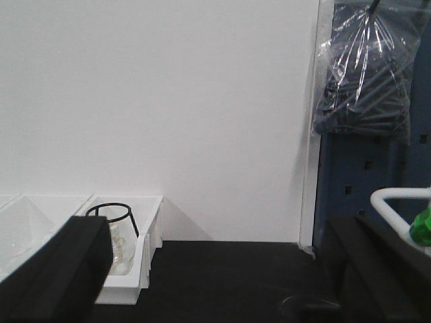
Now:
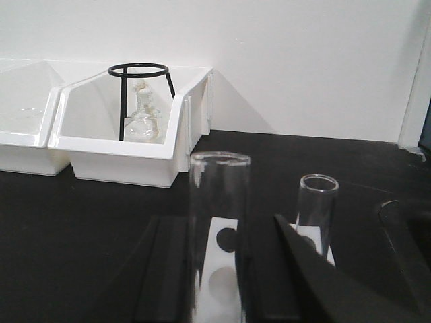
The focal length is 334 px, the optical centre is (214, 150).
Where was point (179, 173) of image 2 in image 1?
[141, 290]
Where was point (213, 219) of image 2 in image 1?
out of view
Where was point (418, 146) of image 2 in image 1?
[312, 245]
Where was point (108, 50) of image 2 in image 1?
[79, 186]
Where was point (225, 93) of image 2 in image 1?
[173, 213]
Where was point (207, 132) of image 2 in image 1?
[160, 246]
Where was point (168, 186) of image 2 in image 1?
[134, 303]
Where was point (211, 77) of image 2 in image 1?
[162, 205]
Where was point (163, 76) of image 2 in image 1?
[128, 217]
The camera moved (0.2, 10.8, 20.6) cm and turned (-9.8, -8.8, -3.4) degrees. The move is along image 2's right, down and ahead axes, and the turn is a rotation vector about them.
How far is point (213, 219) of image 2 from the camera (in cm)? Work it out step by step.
In image 1: out of view, so can't triangulate
Estimated depth ≈ 9.9 cm
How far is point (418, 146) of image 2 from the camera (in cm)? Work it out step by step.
In image 1: (312, 245)
Lens distortion: small
Corrected for the turn = (312, 245) rotated by (9.8, 8.8, 3.4) degrees = (362, 196)
Parallax in x = 362 − 418 = -56 px
Pixels from centre = 362 − 214 = 148 px
Depth = (focal length × move right − pixels from centre × move ahead) / parallax = (334 × 0.2 − 148 × 20.6) / (-56) = (66.8 − 3048.8) / (-56) = -2982 / (-56) = 53.2 cm
